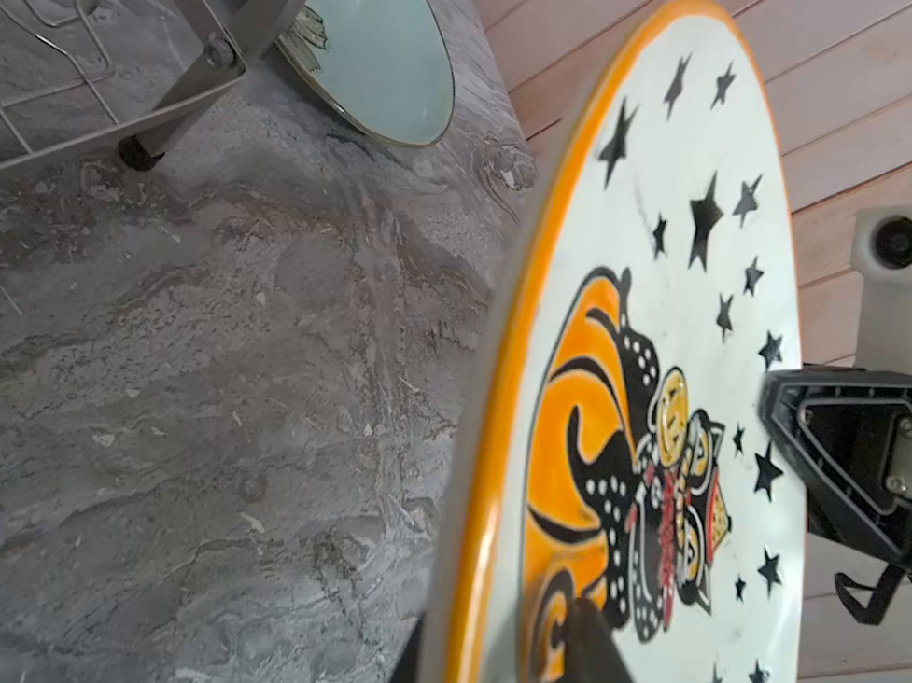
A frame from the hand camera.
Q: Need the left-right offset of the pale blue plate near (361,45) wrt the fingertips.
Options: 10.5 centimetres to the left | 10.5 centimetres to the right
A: 10.5 centimetres to the left
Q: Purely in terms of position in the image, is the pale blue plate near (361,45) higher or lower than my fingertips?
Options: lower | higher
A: higher
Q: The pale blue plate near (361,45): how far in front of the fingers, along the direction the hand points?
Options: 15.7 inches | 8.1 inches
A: 15.7 inches
